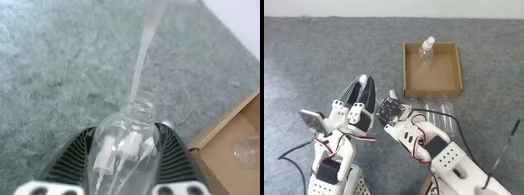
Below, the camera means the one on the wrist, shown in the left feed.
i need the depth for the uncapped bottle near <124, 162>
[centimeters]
Close to 11.6 cm.
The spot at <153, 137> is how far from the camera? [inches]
Around 4.7 in.
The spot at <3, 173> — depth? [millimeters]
Maybe 171 mm.
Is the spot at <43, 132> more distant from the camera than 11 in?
No.
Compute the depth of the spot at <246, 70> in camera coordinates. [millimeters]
Roughly 356 mm from the viewpoint.
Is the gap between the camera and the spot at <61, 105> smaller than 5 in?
No.
